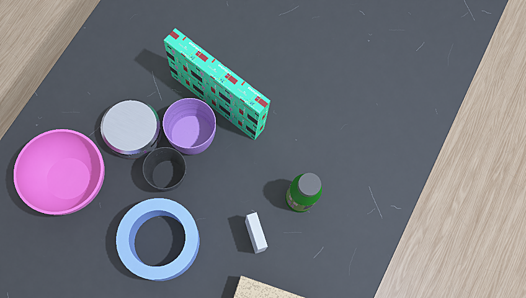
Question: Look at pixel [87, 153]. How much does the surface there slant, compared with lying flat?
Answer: 49 degrees

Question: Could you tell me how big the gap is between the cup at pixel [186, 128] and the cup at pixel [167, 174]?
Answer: 0.4cm

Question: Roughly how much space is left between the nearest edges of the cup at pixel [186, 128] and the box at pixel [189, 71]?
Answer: 1.7cm

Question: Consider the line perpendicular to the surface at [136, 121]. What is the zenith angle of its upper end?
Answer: 0 degrees

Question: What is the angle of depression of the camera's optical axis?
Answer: 74 degrees

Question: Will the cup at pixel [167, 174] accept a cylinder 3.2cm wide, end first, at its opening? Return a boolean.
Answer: True

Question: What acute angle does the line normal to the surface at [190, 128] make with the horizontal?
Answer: 90 degrees

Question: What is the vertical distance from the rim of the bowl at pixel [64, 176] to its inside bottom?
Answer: 4.8cm

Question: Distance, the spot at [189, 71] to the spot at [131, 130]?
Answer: 12.1cm

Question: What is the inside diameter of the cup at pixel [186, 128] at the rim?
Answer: 7.2cm

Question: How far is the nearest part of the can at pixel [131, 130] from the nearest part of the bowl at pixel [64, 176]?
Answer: 1.5cm

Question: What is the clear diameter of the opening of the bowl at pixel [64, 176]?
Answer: 11.3cm

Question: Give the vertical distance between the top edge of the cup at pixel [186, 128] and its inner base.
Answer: 5.7cm

